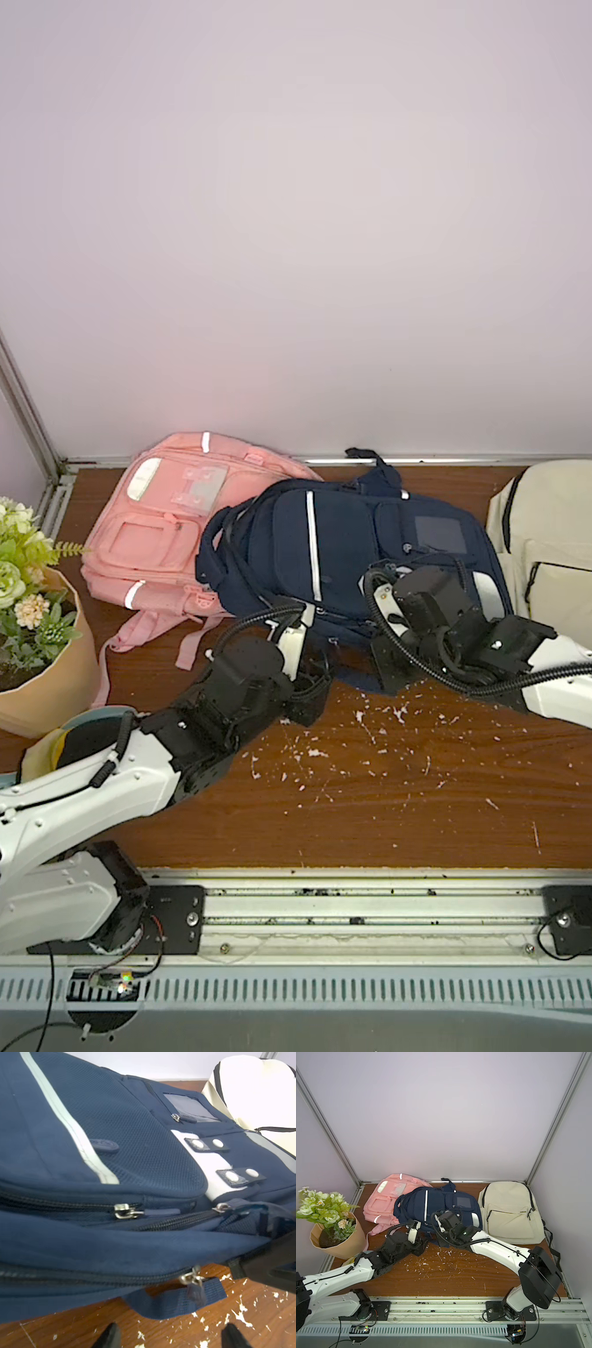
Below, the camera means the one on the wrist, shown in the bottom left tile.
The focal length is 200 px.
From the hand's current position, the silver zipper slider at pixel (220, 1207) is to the right.
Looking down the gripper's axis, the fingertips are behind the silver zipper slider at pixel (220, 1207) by 1.9 inches.
